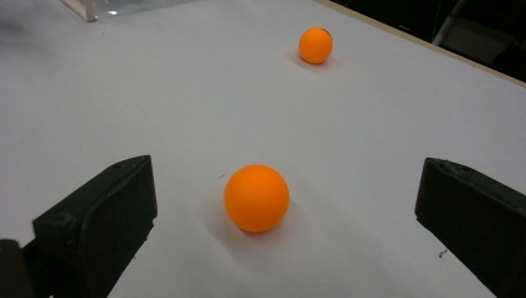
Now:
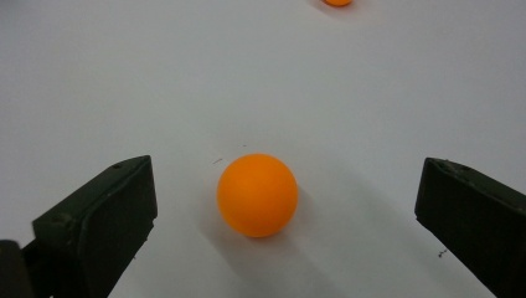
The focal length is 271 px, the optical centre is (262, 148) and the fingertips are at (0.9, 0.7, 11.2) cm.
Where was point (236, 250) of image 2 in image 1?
[238, 246]
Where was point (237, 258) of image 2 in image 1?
[239, 253]
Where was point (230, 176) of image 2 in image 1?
[234, 182]
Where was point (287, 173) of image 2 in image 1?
[281, 179]
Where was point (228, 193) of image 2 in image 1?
[234, 195]
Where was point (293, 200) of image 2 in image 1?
[287, 199]
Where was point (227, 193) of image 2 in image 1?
[233, 195]
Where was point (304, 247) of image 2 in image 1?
[297, 244]
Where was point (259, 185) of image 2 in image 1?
[260, 186]
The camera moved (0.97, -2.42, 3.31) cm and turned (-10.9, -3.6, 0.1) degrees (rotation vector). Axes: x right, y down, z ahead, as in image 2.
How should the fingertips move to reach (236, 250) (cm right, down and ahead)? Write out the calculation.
Match in image 1: (238, 246)
Lens distortion: small
With the camera's turn undone = (238, 246) rotated by (10.9, 3.6, -0.1) degrees = (256, 191)
Parallax in y = 191 - 250 = -59 px
Pixels from centre = 191 - 148 = 43 px
Depth = (focal length · move down - pixels from centre · move ahead) / parallax = (271 · (-2.42) - 43 · 3.31) / (-59) = (-655.82 - 142.33) / (-59) = -798.15 / (-59) = 13.5 cm
Right of the camera = (x - centre x) · depth / focal length = (236 - 262) · 13.5 / 271 = -1.3 cm
Down from the camera = (y - centre y) · depth / focal length = (250 - 148) · 13.5 / 271 = 5.1 cm
From the fingertips = (right, down, depth) - fingertips = (-1.3, 5.1, 13.5) - (0.9, 0.7, 11.2) = (-2.2, 4.4, 2.3) cm
Between the fingers? no
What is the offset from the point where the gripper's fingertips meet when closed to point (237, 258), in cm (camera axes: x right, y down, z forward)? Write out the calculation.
Match in image 1: (239, 253)
Lens distortion: small
With the camera's turn undone = (239, 253) rotated by (10.9, 3.6, -0.1) degrees = (257, 197)
Parallax in y = 197 - 258 = -61 px
Pixels from centre = 197 - 148 = 49 px
Depth = (focal length · move down - pixels from centre · move ahead) / parallax = (271 · (-2.42) - 49 · 3.31) / (-61) = (-655.82 - 162.19) / (-61) = -818.01 / (-61) = 13.4 cm
Right of the camera = (x - centre x) · depth / focal length = (237 - 262) · 13.4 / 271 = -1.2 cm
Down from the camera = (y - centre y) · depth / focal length = (258 - 148) · 13.4 / 271 = 5.4 cm
From the fingertips = (right, down, depth) - fingertips = (-1.2, 5.4, 13.4) - (0.9, 0.7, 11.2) = (-2.1, 4.7, 2.2) cm
Between the fingers? no
